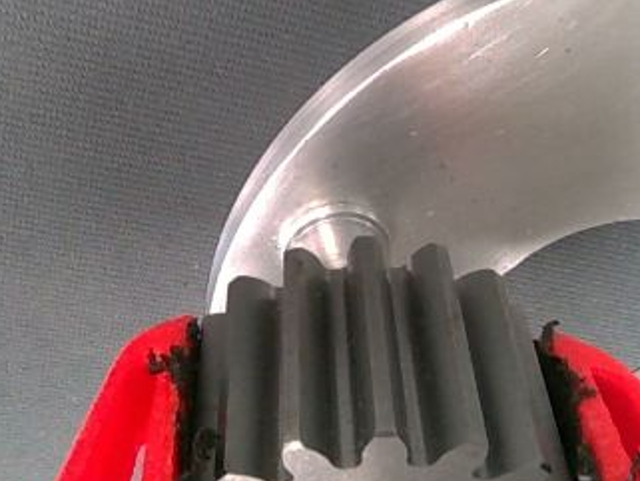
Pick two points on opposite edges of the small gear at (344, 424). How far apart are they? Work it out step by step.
True size: about 3.7 cm
Edge pixels: (196, 424), (553, 424)
Size in pixels = 553 - 196 = 357 px
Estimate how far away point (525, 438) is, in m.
0.077
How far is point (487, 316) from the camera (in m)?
0.086
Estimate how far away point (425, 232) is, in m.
0.121
